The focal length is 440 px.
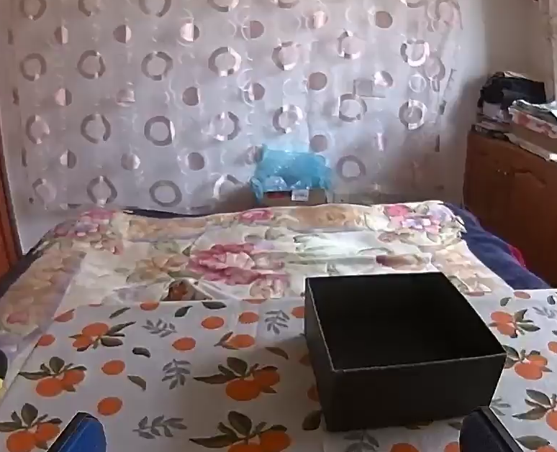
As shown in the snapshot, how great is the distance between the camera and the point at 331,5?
1.97 meters

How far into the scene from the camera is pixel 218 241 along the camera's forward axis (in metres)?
1.35

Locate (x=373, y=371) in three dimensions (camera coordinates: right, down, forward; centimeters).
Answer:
(5.9, 9.0, 26.0)

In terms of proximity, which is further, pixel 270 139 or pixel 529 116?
pixel 270 139

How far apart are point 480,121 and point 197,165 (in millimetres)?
1518

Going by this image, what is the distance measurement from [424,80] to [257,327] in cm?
206.4

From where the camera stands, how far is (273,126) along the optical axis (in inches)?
85.51

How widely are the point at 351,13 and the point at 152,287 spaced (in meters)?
1.66

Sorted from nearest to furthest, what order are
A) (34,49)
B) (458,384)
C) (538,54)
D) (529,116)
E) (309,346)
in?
(458,384) → (309,346) → (529,116) → (34,49) → (538,54)

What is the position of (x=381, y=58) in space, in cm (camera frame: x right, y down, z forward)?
(50.4, -85.3, 207.7)

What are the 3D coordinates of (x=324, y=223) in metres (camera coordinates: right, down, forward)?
(0.151, -0.008, 1.467)

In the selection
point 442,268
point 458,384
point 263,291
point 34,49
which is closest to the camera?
point 458,384

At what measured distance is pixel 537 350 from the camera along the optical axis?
1.169ft

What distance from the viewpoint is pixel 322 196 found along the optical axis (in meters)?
2.07

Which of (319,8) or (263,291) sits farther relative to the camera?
(319,8)

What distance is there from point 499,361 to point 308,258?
0.97m

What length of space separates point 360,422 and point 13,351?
0.69 metres

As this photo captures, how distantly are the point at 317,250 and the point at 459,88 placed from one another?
146.7 centimetres

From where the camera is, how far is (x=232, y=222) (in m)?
1.47

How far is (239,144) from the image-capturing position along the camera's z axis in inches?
85.33

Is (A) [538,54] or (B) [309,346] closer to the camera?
(B) [309,346]

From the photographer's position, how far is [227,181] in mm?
2210

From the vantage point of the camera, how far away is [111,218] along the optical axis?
143.1 centimetres
